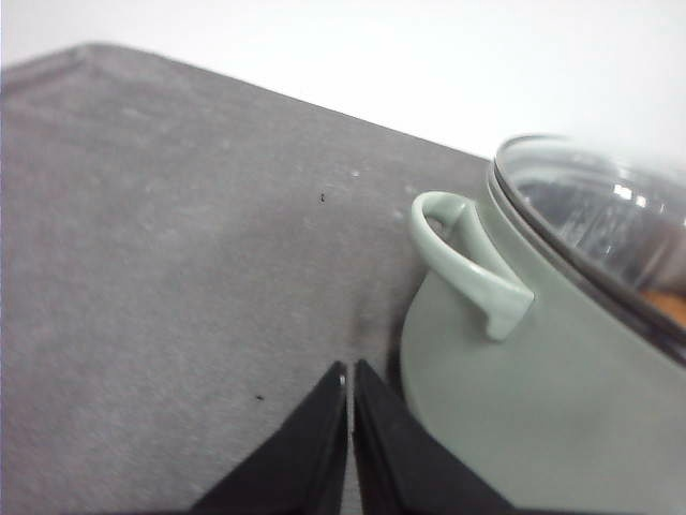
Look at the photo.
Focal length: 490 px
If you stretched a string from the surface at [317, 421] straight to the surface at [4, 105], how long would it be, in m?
The Euclidean distance from the surface at [317, 421] to the surface at [4, 105] measures 0.495 m.
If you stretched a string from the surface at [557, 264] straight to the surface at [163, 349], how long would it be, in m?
The Euclidean distance from the surface at [557, 264] to the surface at [163, 349] measures 0.208 m.
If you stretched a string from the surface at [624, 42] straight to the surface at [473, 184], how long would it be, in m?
The Euclidean distance from the surface at [624, 42] to the surface at [473, 184] measures 0.284 m.
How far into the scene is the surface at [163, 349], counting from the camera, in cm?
The estimated depth of the surface at [163, 349] from the camera is 27.0 cm.
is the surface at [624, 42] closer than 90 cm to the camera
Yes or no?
Yes
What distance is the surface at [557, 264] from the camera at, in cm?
The estimated depth of the surface at [557, 264] from the camera is 17.3 cm.
